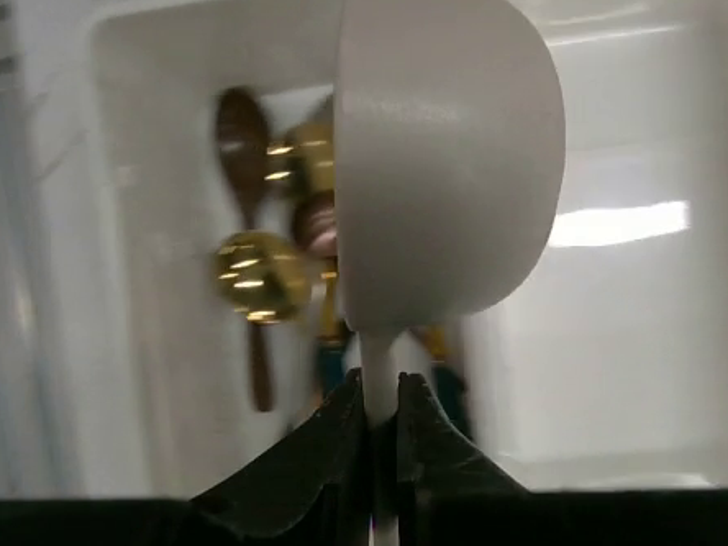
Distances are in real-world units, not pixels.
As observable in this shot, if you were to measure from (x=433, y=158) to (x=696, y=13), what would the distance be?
0.843 ft

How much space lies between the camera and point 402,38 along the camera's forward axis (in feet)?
0.340

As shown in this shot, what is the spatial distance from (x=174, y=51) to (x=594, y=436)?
10.14 inches

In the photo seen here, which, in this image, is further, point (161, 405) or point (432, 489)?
point (161, 405)

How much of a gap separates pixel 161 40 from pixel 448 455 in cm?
23.8

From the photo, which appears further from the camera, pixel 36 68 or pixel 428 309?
pixel 36 68

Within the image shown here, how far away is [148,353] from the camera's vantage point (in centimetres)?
26.2

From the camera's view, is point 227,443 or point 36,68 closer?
point 227,443

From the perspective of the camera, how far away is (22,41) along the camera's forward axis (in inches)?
14.37

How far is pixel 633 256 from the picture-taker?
0.976 ft

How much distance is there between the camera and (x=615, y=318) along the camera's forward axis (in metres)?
0.298

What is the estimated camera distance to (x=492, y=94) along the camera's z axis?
0.102 m

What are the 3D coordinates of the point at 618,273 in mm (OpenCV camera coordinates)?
(122, 0, 298)

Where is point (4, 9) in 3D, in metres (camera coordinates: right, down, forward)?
(-0.201, -0.147, 0.382)

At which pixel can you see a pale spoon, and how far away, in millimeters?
[446,174], 100 millimeters

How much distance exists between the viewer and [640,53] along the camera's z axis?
299 mm

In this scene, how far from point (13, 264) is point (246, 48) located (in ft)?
0.662

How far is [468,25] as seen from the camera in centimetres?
10.7
